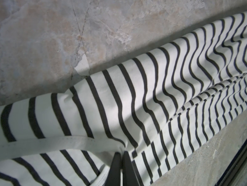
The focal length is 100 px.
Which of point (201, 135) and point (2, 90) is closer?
point (2, 90)

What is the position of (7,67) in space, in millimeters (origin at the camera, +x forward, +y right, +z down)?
(90, -105, -22)

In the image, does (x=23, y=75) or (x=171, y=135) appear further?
(x=171, y=135)

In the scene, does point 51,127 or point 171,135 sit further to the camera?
point 171,135

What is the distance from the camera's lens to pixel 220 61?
168 mm

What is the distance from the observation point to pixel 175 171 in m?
0.200

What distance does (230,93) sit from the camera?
0.199m

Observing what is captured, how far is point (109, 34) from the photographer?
118 mm

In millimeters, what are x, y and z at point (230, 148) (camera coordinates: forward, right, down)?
(261, 262, 127)

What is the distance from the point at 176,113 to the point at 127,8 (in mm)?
147

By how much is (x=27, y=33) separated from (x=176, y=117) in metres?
0.201

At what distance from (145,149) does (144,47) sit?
13.2 cm

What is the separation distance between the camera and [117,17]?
118mm

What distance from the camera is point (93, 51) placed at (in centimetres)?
11.5

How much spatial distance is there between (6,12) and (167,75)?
0.172 metres

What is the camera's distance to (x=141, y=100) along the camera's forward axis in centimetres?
13.2

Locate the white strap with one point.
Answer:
(46, 145)

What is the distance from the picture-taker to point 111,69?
0.383 feet
